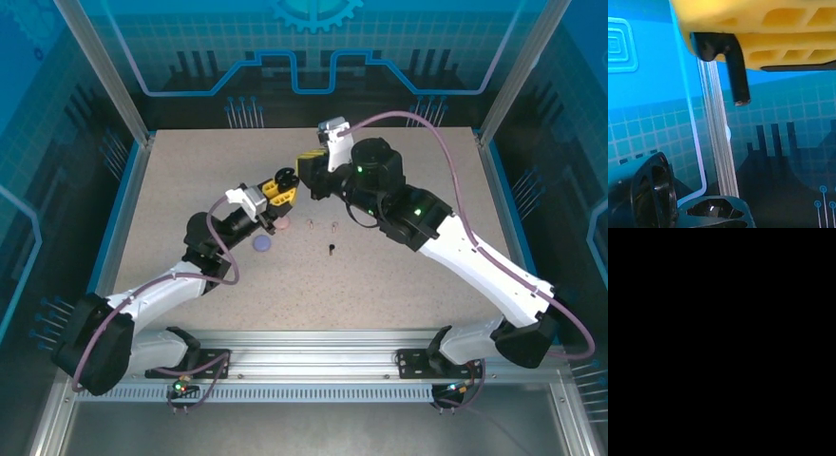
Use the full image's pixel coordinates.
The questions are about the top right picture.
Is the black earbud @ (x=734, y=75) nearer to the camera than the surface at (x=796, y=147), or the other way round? the black earbud @ (x=734, y=75)
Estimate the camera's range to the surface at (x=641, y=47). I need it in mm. 739 millimetres
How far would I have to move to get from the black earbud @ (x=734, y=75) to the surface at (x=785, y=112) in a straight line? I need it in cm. 70.1 centimetres
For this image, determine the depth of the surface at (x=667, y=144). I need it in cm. 76.2 centimetres
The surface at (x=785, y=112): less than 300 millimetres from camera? no
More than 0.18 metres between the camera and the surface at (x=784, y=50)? no
